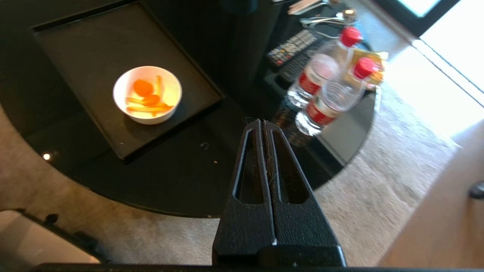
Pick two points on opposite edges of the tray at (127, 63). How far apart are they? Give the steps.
Real span: about 24.3 cm
Edges: (77, 98), (168, 35)
Apparent span = sqrt((168 - 77)^2 + (98 - 35)^2) = 111 px
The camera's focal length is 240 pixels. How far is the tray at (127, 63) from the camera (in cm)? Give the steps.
Distance = focal length * real span / apparent span = 240 * 24.3 / 111 = 52.5 cm
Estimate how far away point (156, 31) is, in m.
0.571
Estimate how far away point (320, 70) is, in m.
0.460
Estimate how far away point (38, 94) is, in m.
0.455
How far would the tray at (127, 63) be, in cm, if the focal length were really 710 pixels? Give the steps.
Distance = focal length * real span / apparent span = 710 * 24.3 / 111 = 155.4 cm
